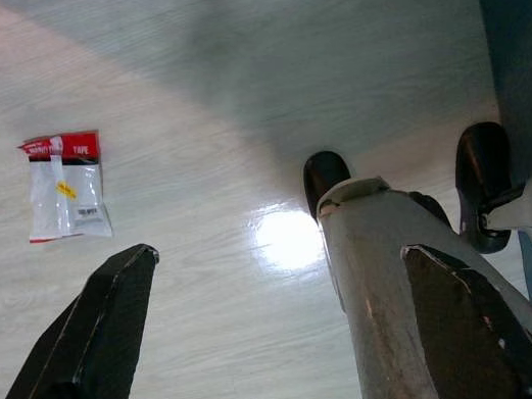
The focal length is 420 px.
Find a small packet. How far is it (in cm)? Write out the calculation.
Position in the image: (64, 159)
Edges: (60, 135), (70, 235)
Apparent span = sqrt((70 - 60)^2 + (235 - 135)^2) = 100 px
Physical span: about 15.5 cm
Depth = focal length * physical span / apparent span = 420 * 15.5 / 100 = 65.1 cm
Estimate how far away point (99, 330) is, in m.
0.074
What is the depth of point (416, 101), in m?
0.581
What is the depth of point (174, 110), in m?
0.609
